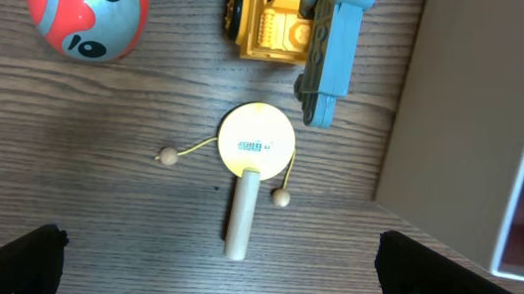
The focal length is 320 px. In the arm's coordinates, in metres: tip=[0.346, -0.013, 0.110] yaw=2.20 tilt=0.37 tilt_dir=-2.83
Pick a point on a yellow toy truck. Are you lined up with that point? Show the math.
Yellow toy truck: pixel (267, 28)
Where the gripper would land: (199, 159)
Offset right in the picture: about 0.030 m
Offset up in the picture: about 0.075 m
Picture right, in the arm's axes = (cos(yaw), sin(yaw)) = (cos(2.20), sin(2.20)) = (-0.589, 0.808)
Picture up, in the arm's axes = (-sin(yaw), cos(yaw)) = (-0.808, -0.589)
Move = offset right * picture right + offset up * picture up = 0.030 * (-0.589, 0.808) + 0.075 * (-0.808, -0.589) = (-0.078, -0.020) m
New position = tip + move = (0.346, -0.013) + (-0.078, -0.020) = (0.268, -0.033) m
Length of the move = sqrt((-0.078)^2 + (-0.020)^2) = 0.081 m
Lined up (within 0.02 m)? 0.081 >= 0.02, so no
